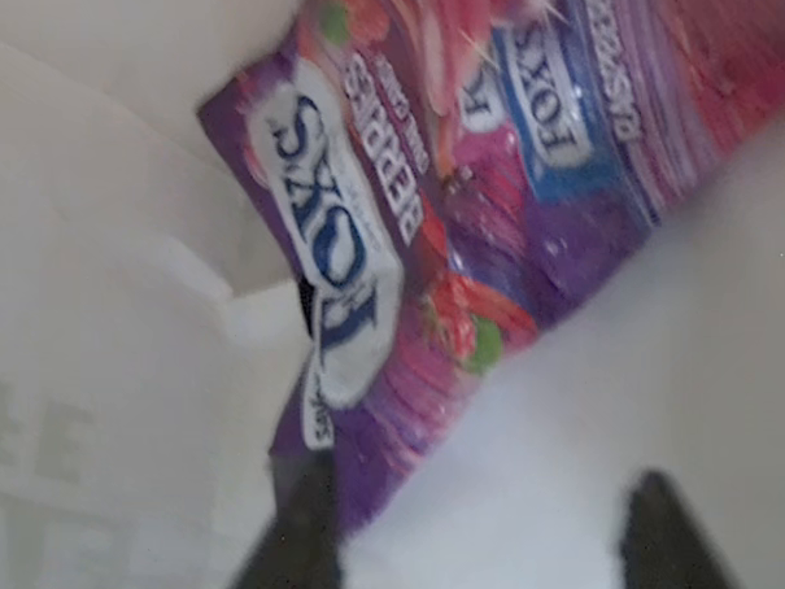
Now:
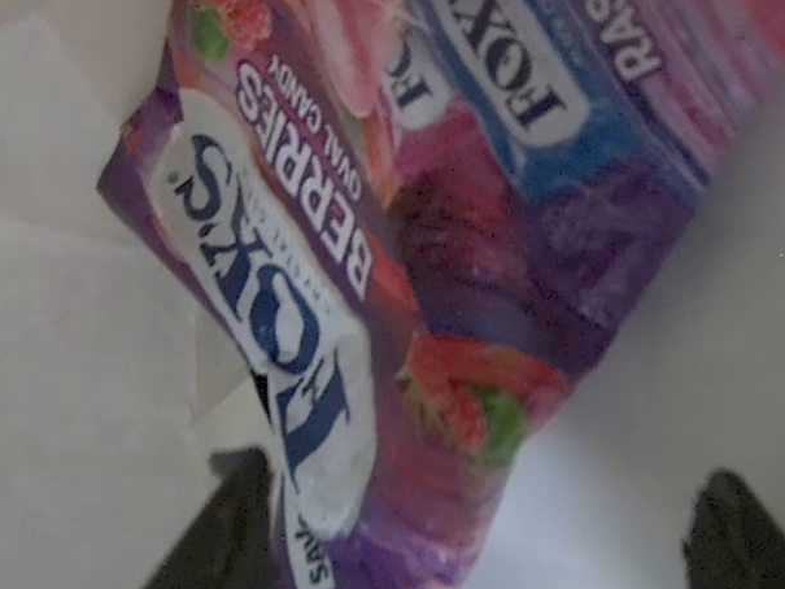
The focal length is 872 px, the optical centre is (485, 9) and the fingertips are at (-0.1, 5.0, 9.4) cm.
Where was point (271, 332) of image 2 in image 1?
[327, 255]
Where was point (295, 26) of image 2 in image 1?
[406, 38]
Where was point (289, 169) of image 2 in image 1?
[372, 138]
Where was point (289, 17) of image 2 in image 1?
[403, 30]
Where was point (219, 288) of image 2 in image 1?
[292, 214]
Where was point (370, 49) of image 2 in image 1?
[456, 70]
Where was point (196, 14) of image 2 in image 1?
[328, 6]
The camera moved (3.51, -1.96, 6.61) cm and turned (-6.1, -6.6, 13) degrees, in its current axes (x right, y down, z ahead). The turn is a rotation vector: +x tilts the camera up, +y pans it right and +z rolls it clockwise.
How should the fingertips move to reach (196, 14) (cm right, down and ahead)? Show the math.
Same point in image 1: (328, 6)
Lens distortion: small
With the camera's turn undone = (328, 6) rotated by (6.1, 6.6, -13) degrees = (422, -62)
Disparity in x = 422 − 196 = 226 px
Pixels from centre = 422 − 485 = -63 px
Depth = (focal length × move right − pixels from centre × move ahead) ÷ disparity = (872 × 3.51 − (-63) × 6.61) ÷ 226 = (3060.72 − (-416.43)) ÷ 226 = 3477.15 ÷ 226 = 15.4 cm
Right of the camera = (x − centre x) × depth ÷ focal length = (196 − 485) × 15.4 ÷ 872 = -5.1 cm
Down from the camera = (y − centre y) × depth ÷ focal length = (14 − 9) × 15.4 ÷ 872 = 0.1 cm
Offset = (right, down, depth) − fingertips = (-5.1, 0.1, 15.4) − (-0.1, 5.0, 9.4) = (-5.0, -4.9, 6.0) cm
Between the fingers? no
